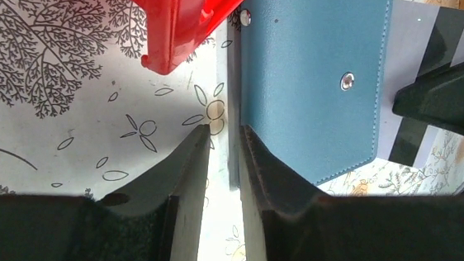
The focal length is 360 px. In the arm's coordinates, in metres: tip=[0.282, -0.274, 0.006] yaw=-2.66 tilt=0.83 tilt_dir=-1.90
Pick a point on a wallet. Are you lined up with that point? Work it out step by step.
Wallet: pixel (314, 32)
Going straight down, the gripper lands at: (213, 124)
Offset right in the picture ≈ 0.037 m
Offset up in the picture ≈ 0.039 m
Picture right, in the arm's axes = (cos(yaw), sin(yaw)) = (cos(-2.66), sin(-2.66)) = (-0.886, -0.463)
Picture up, in the arm's axes = (-sin(yaw), cos(yaw)) = (0.463, -0.886)
Move = offset right × picture right + offset up × picture up = 0.037 × (-0.886, -0.463) + 0.039 × (0.463, -0.886) = (-0.015, -0.052) m
New position = tip + move = (0.282, -0.274) + (-0.015, -0.052) = (0.267, -0.326) m
Length of the move = √((-0.015)² + (-0.052)²) = 0.054 m
Lined up (within 0.02 m)? 0.054 ≥ 0.02, so no
